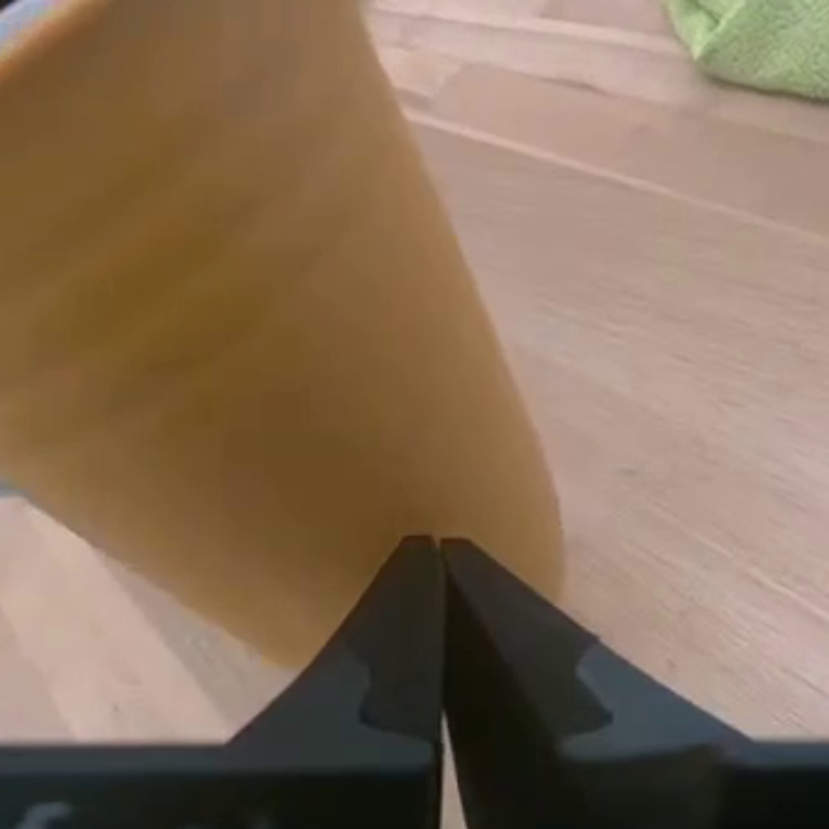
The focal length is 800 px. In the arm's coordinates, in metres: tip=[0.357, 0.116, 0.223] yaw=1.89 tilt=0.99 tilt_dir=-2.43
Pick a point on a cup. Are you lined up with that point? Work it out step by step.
Cup: at (121, 265)
Going straight down, the gripper lands at: (738, 772)
Error right in the image ≈ -0.014 m
Error up in the image ≈ 0.021 m
Image right, in the arm's axes = (cos(yaw), sin(yaw)) = (cos(1.89), sin(1.89)) = (-0.314, 0.949)
Image up, in the arm's axes = (-sin(yaw), cos(yaw)) = (-0.949, -0.314)
Move = error right × image right + error up × image up = -0.014 × (-0.314, 0.949) + 0.021 × (-0.949, -0.314) = (-0.016, -0.020) m
Target = tip + move = (0.357, 0.116) + (-0.016, -0.020) = (0.341, 0.096) m
Distance to move = √((-0.016)² + (-0.020)²) = 0.026 m
Lined up (within 0.02 m)? 0.026 ≥ 0.02, so no
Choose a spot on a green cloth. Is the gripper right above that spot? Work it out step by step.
Green cloth: at (805, 47)
Going straight down, the gripper lands at: (738, 772)
Error right in the image ≈ 0.101 m
Error up in the image ≈ 0.319 m
Image right, in the arm's axes = (cos(yaw), sin(yaw)) = (cos(1.89), sin(1.89)) = (-0.314, 0.949)
Image up, in the arm's axes = (-sin(yaw), cos(yaw)) = (-0.949, -0.314)
Move = error right × image right + error up × image up = 0.101 × (-0.314, 0.949) + 0.319 × (-0.949, -0.314) = (-0.334, -0.004) m
Target = tip + move = (0.357, 0.116) + (-0.334, -0.004) = (0.023, 0.112) m
Distance to move = √((-0.334)² + (-0.004)²) = 0.334 m
Lined up (within 0.02 m)? 0.334 ≥ 0.02, so no
